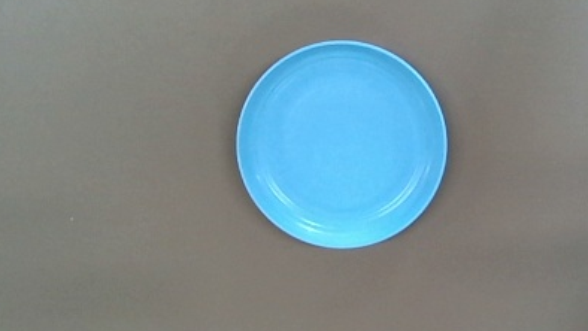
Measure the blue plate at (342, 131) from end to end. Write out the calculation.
Physical span ≈ 20.1 cm
Edges: (238, 144), (446, 144)
Span in pixels = 446 - 238 = 208 px
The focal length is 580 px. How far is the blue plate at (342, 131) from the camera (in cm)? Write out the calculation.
Depth = focal length · physical span / span in pixels = 580 · 20.1 / 208 = 56.0 cm
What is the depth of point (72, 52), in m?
0.548
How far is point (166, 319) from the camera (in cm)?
61.3
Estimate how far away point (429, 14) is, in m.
0.540
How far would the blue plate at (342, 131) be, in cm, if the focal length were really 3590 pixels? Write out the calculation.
Depth = focal length · physical span / span in pixels = 3590 · 20.1 / 208 = 346.9 cm
